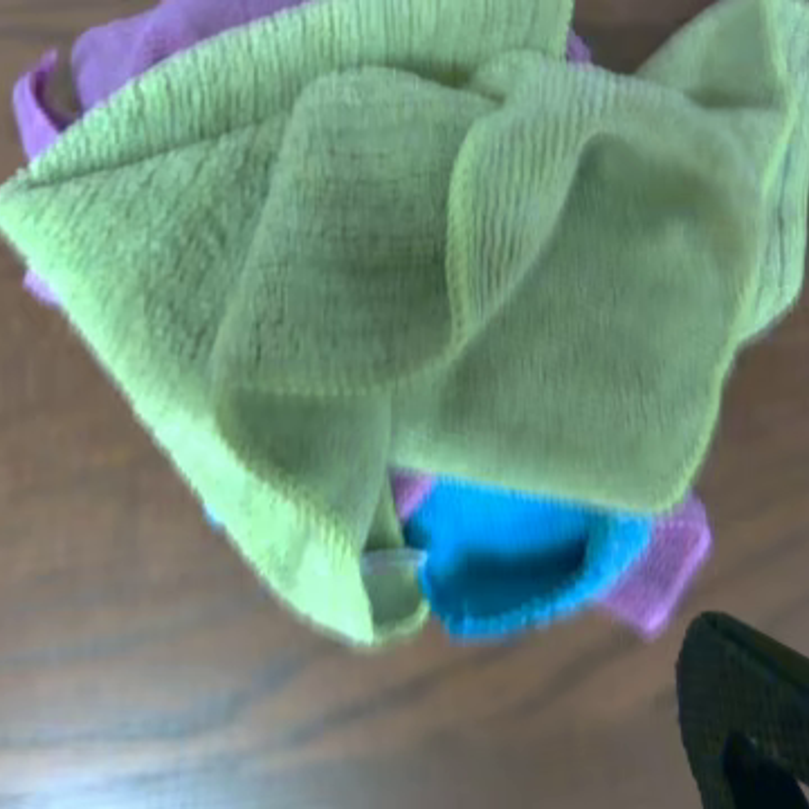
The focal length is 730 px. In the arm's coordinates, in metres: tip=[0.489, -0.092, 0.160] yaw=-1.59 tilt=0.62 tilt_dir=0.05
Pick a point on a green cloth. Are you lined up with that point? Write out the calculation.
Green cloth: pixel (410, 246)
Where the gripper would land, going straight down: (333, 612)
Offset right in the picture ≈ 0.017 m
Offset up in the picture ≈ 0.078 m
Picture right, in the arm's axes = (cos(yaw), sin(yaw)) = (cos(-1.59), sin(-1.59)) = (-0.019, -1.000)
Picture up, in the arm's axes = (-sin(yaw), cos(yaw)) = (1.000, -0.019)
Move = offset right × picture right + offset up × picture up = 0.017 × (-0.019, -1.000) + 0.078 × (1.000, -0.019) = (0.078, -0.018) m
Target = tip + move = (0.489, -0.092) + (0.078, -0.018) = (0.567, -0.110) m
Distance to move = √(0.078² + (-0.018)²) = 0.080 m
Lined up (within 0.02 m)? 0.080 ≥ 0.02, so no
